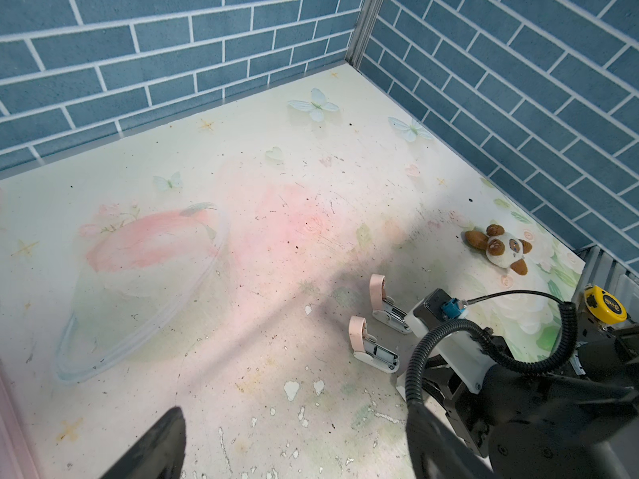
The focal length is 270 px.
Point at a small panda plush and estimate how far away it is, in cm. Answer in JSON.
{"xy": [505, 250], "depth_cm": 47.1}
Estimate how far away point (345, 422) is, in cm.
32.7
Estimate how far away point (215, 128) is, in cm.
50.6
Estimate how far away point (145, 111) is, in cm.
48.4
